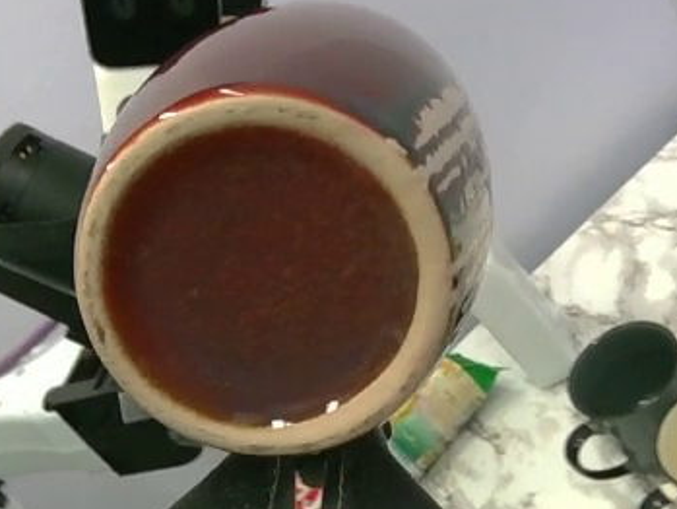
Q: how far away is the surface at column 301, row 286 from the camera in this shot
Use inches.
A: approx. 3.4 in
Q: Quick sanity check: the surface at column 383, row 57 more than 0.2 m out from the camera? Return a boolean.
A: false
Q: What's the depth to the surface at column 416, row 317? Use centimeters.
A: approx. 8.4 cm
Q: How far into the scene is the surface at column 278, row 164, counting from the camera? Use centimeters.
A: approx. 8.3 cm
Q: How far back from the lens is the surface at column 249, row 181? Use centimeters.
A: approx. 8.4 cm
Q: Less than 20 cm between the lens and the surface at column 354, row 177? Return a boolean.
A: true
